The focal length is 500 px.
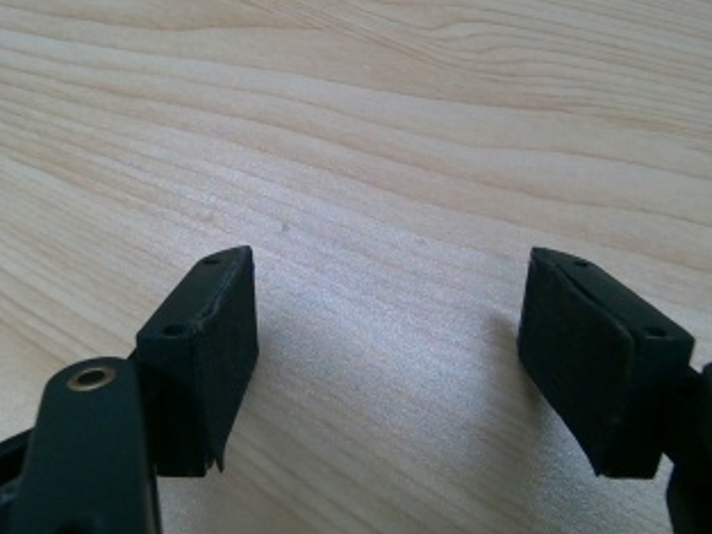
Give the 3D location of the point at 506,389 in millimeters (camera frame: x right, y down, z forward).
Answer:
(31, 25, 102)

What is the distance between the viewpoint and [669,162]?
0.437 ft

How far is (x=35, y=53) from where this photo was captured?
153 mm

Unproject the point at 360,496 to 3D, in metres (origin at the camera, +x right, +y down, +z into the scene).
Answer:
(0.001, 0.043, 0.092)

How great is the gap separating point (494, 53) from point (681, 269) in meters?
0.084

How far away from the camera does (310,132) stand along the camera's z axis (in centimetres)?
13.7

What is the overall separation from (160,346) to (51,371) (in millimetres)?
56

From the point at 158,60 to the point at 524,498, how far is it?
15.4cm

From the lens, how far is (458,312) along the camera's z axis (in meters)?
0.111

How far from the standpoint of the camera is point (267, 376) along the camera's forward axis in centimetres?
10.3

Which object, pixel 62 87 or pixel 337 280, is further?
pixel 62 87

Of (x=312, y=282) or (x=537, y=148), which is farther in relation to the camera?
(x=537, y=148)

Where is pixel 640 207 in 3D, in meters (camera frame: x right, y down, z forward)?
(0.072, -0.015, 0.126)

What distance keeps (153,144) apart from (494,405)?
0.109 m

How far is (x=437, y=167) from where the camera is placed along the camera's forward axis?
0.431 feet

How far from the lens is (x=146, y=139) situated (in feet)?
0.444

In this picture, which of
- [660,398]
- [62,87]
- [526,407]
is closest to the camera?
[660,398]

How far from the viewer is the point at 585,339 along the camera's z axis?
0.243 feet

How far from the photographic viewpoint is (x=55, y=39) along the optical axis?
15.6cm

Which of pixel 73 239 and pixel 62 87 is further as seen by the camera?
pixel 62 87

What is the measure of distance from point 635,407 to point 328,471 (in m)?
0.055

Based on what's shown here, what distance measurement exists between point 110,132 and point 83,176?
16mm

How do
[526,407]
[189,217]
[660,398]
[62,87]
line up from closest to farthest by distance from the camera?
[660,398] < [526,407] < [189,217] < [62,87]
